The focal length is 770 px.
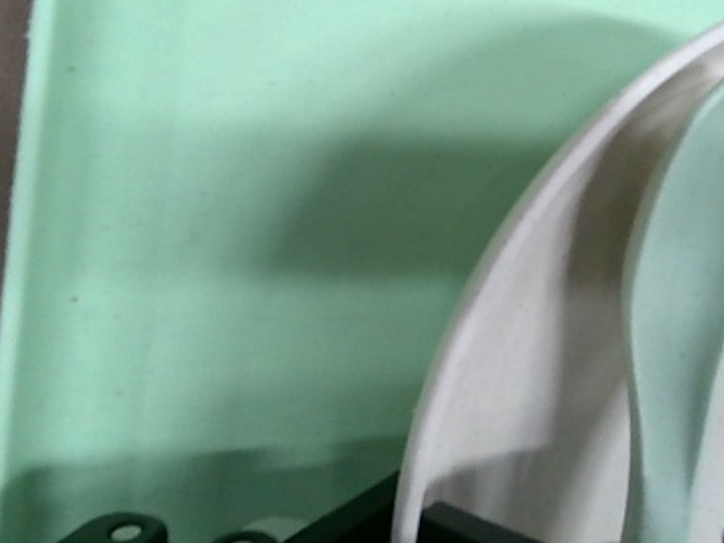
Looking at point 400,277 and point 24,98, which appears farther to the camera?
point 400,277

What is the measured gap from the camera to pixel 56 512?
0.147 meters

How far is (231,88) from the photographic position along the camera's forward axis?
0.146 metres

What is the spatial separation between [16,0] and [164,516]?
0.096 m

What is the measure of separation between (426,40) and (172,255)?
0.216 ft

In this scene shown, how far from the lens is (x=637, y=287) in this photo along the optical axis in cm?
13.5

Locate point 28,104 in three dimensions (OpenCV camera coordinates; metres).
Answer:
(-0.051, -0.026, 0.127)

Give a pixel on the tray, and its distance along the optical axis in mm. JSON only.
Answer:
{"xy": [225, 140], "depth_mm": 147}

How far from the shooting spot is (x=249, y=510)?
160 mm

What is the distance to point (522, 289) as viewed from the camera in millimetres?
132

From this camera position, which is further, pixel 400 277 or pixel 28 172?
pixel 400 277

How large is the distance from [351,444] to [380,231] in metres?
0.045

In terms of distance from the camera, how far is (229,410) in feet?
0.510

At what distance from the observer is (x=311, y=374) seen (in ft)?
0.524

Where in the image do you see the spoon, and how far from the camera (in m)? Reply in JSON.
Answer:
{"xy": [705, 281], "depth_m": 0.139}

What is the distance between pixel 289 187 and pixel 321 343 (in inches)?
1.26

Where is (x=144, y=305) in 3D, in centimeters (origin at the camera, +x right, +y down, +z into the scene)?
(-3.9, 0.6, 14.7)

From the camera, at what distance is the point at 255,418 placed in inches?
6.20
